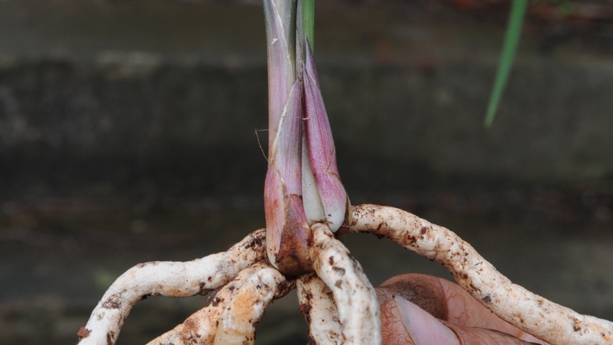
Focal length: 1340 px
- The pinkish leaf sheath near column 287, row 192 is how far from the camera in cm?
- 24.0 centimetres
